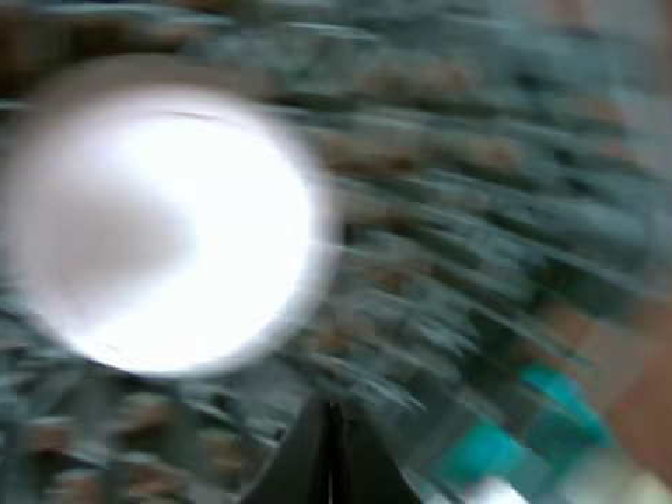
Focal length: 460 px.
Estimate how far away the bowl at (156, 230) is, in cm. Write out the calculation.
Actual size ≈ 9.8 cm
Edge pixels: (84, 356), (238, 94)
Size in the image = sqrt((238 - 84)^2 + (356 - 94)^2) = 304 px
Distance = focal length * actual size / size in the image = 460 * 9.8 / 304 = 14.8 cm
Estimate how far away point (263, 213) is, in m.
0.159
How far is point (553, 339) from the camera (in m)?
0.298
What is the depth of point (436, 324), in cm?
32.6
